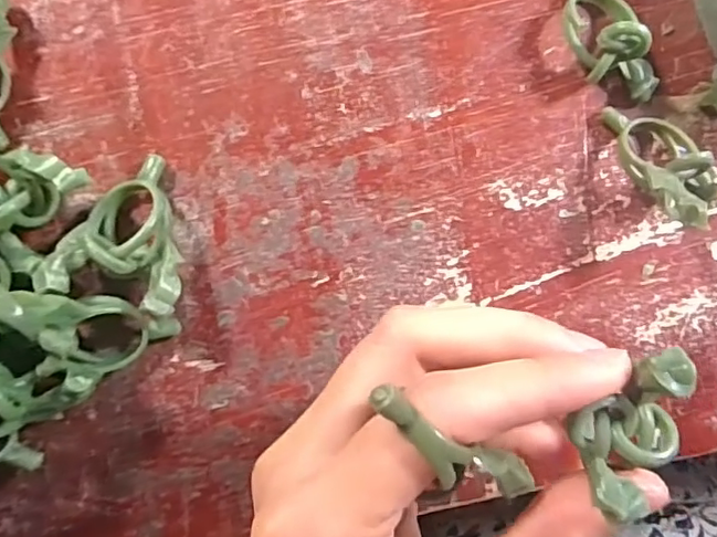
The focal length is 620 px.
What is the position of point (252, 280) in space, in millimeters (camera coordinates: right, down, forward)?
(-31, 3, 201)

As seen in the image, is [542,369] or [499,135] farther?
[499,135]

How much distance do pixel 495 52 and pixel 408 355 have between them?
0.107 metres

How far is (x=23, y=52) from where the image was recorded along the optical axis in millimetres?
194

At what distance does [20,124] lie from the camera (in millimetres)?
196

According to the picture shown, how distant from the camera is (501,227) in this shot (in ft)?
0.653

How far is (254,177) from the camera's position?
0.198m

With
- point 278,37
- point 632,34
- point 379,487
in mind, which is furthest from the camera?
point 278,37

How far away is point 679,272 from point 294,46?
14.7cm

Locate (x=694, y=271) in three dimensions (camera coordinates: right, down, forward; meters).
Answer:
(0.116, 0.001, 0.200)

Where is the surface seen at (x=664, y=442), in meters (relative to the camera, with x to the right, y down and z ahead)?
(0.068, 0.039, 0.132)

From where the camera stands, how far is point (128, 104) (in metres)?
0.196

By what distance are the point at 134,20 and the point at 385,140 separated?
0.267ft

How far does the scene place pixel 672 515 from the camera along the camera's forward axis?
38.9cm

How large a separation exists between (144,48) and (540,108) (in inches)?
4.85

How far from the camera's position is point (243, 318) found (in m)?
0.203

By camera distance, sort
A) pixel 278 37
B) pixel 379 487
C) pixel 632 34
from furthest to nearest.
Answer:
pixel 278 37 > pixel 632 34 > pixel 379 487

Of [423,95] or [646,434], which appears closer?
[646,434]

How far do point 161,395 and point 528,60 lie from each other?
15.7 cm

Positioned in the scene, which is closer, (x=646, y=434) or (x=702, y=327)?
(x=646, y=434)

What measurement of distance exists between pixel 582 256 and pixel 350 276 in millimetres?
77

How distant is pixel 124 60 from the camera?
194 millimetres

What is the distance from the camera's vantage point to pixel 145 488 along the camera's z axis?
20.8 cm
